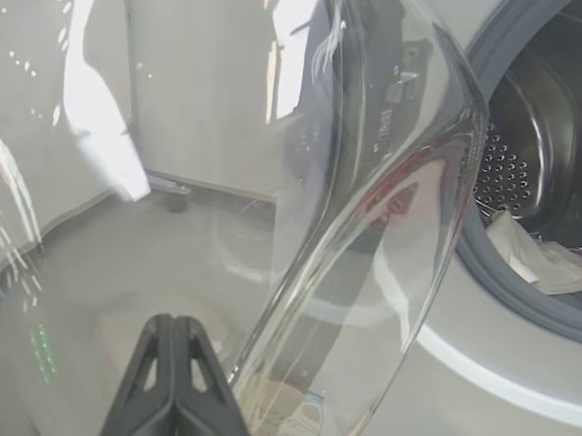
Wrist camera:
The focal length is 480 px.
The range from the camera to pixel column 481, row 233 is 47.4 centimetres.
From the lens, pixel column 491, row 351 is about 49.5 centimetres away.
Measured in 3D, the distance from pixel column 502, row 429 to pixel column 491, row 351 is 8.1 centimetres.
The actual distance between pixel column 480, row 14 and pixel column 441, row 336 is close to 28.1 centimetres.
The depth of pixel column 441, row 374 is 50.0 centimetres.
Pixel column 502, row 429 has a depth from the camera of 50.2 centimetres.
